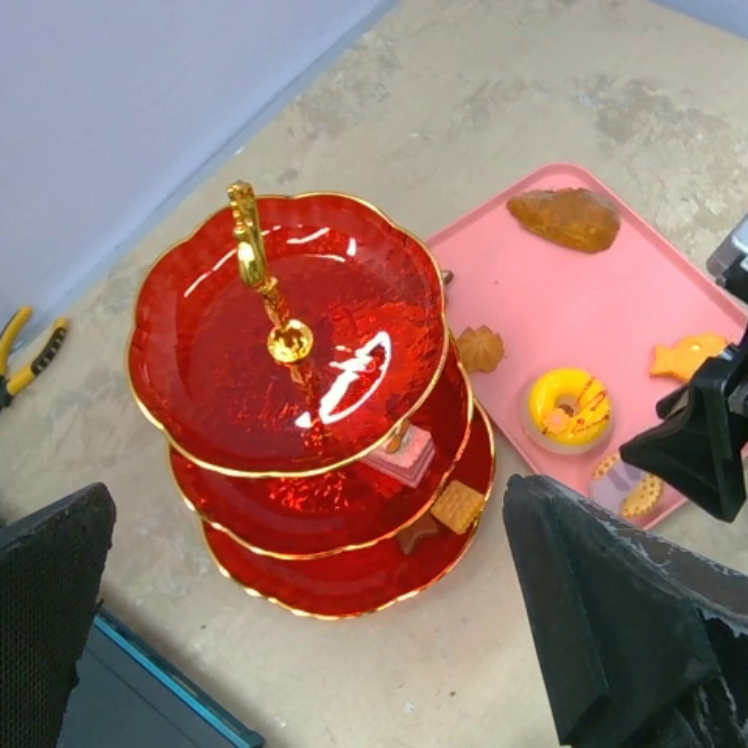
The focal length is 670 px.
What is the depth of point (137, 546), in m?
0.546
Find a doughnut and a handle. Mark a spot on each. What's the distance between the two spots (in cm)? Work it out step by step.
Doughnut: pixel (566, 398), depth ≈ 52.3 cm
Handle: pixel (25, 374), depth ≈ 61.7 cm
Offset across the image ≈ 47.0 cm
Depth offset = 61.7 - 52.3 = 9.4 cm
Total distance = sqrt(offset across the image^2 + depth offset^2) = sqrt(47.0^2 + 9.4^2) = 47.9 cm
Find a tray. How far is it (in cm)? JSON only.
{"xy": [580, 310], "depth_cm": 57.1}
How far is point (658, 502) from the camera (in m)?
0.496
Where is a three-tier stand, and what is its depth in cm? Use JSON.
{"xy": [292, 357], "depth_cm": 33.9}
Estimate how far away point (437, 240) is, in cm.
61.9
